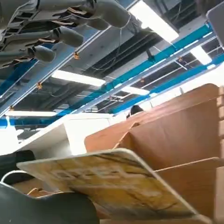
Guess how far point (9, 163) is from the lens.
~74.1 centimeters

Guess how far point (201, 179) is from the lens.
~11.9 centimeters

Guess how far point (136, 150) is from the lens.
~24.2 centimeters

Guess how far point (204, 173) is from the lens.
~11.6 centimeters

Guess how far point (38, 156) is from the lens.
~81.6 centimeters

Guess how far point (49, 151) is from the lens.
~77.7 centimeters

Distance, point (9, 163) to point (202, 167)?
~78.8 centimeters

